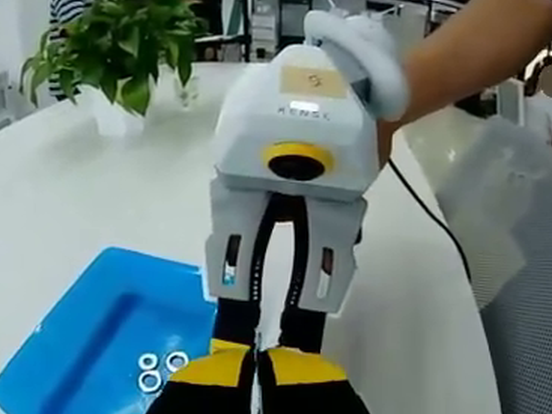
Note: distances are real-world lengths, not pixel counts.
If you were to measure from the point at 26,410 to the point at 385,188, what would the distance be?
1.644ft

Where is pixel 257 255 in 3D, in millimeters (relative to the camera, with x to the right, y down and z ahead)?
(-10, 26, 170)

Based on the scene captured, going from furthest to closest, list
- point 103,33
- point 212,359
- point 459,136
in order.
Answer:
point 459,136, point 103,33, point 212,359

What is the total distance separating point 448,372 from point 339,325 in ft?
0.351

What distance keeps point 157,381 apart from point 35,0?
130.19 inches

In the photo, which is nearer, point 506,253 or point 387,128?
point 387,128

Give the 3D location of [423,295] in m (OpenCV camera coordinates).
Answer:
(0.148, 0.088, 0.284)

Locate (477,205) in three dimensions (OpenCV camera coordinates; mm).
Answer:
(283, -2, 381)

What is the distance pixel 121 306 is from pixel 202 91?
2.908 ft

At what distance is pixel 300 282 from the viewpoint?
16.2cm

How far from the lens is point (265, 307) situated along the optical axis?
0.888 feet

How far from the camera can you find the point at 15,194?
40.2 cm

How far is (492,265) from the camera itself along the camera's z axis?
32.5 cm

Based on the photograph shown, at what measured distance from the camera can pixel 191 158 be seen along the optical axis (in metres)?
0.524

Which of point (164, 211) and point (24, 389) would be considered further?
point (164, 211)

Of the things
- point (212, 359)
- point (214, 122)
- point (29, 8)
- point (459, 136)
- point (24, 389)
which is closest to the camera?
point (212, 359)

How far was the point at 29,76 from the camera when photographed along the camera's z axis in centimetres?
43.2

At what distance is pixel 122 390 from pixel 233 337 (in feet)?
0.384

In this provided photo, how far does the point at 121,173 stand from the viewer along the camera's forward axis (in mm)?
471

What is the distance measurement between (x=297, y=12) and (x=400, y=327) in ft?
20.531

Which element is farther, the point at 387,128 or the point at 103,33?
the point at 103,33

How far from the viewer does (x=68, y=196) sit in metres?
0.407

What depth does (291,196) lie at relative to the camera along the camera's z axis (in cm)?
17.4
